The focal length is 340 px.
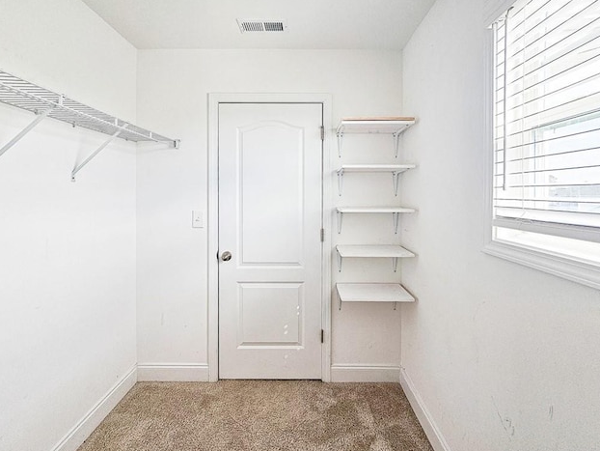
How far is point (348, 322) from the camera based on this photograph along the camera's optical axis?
8.31 ft

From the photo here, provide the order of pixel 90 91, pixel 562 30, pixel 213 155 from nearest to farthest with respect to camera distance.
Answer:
pixel 562 30
pixel 90 91
pixel 213 155

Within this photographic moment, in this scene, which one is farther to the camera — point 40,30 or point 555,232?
point 40,30

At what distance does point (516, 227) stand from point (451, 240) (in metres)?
0.51

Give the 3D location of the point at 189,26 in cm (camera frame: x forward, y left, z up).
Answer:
(214, 70, 126)

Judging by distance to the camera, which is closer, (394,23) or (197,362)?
(394,23)

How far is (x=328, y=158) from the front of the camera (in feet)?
8.13

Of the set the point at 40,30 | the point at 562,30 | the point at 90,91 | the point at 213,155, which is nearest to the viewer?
the point at 562,30

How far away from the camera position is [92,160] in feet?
6.46

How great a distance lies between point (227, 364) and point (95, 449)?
36.4 inches

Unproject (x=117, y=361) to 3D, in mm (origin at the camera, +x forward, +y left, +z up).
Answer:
(2272, 1238, -920)

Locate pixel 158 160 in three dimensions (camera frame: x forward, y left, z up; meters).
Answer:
(2.48, 1.04, 0.48)

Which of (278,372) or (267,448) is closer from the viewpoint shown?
(267,448)

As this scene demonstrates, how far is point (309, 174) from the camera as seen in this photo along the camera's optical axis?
2485mm

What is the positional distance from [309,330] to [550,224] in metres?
1.85

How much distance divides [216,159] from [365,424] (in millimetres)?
2017

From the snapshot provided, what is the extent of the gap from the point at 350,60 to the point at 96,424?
9.55ft

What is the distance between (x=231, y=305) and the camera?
2.54 meters

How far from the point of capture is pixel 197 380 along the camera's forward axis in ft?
8.27

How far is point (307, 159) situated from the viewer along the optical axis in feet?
8.15

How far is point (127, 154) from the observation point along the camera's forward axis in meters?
2.37

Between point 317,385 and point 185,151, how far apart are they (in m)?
1.98

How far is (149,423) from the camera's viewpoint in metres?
2.05
